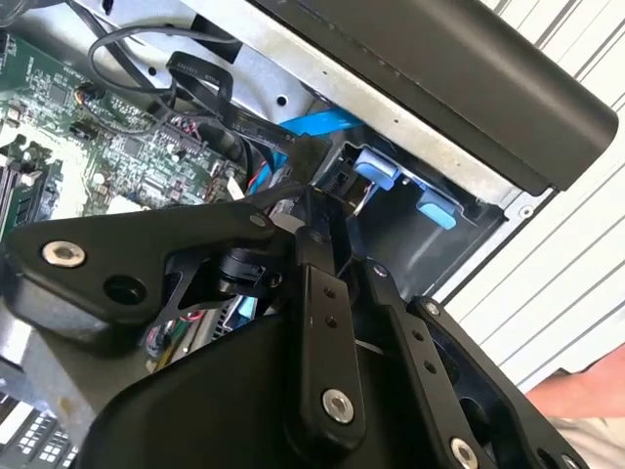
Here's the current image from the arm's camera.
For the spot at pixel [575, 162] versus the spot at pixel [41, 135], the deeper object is the spot at pixel [41, 135].
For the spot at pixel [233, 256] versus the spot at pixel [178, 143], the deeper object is the spot at pixel [178, 143].
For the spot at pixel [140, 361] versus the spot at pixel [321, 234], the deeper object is the spot at pixel [321, 234].
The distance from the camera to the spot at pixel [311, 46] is 12.1 cm.
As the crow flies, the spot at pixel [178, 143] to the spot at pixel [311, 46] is 19.5 cm.
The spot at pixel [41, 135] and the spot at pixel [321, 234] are 27.7 cm apart.
